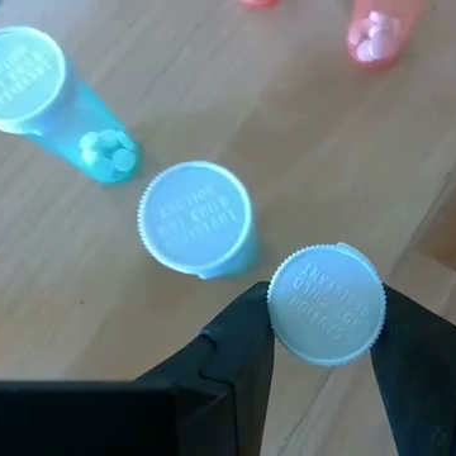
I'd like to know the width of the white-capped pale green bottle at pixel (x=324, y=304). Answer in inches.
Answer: About 1.0 in
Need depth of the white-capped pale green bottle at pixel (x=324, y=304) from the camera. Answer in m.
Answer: About 0.091 m
